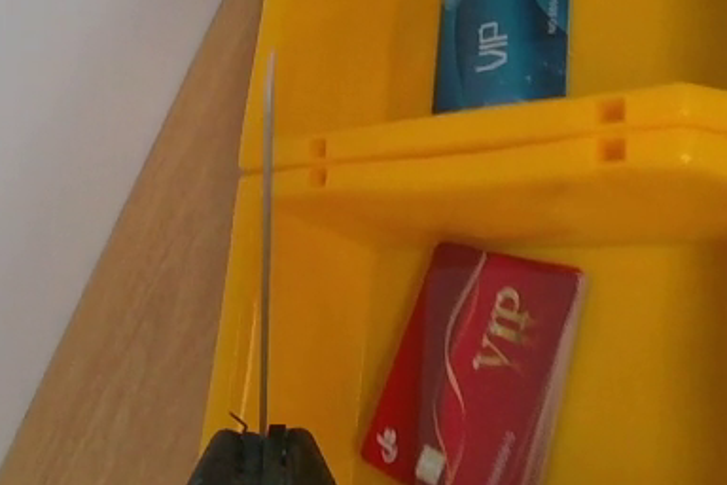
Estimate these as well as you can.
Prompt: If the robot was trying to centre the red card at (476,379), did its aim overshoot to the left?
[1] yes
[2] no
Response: [1] yes

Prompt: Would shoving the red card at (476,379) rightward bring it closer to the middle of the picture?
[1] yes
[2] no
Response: [2] no

